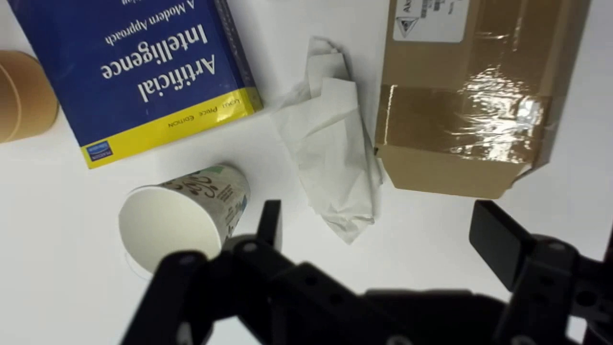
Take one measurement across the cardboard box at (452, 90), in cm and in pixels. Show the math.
Physical size ≈ 14.7 cm
Edge pixels: (382, 83), (564, 102)
Size in the image = √((564 − 382)² + (102 − 83)²) = 183 px
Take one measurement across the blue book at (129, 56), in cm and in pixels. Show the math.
Physical size ≈ 18.3 cm
Edge pixels: (51, 84), (232, 20)
Size in the image = √((232 − 51)² + (84 − 20)²) = 192 px
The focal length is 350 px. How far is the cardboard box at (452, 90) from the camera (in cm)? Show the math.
Depth = focal length × physical size / size in the image = 350 × 14.7 / 183 = 28.1 cm
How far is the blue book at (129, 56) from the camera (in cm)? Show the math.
Depth = focal length × physical size / size in the image = 350 × 18.3 / 192 = 33.4 cm
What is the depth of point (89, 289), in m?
0.471
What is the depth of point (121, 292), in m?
0.463
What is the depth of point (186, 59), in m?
0.308
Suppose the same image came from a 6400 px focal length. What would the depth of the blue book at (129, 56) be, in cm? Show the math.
Depth = focal length × physical size / size in the image = 6400 × 18.3 / 192 = 610.0 cm
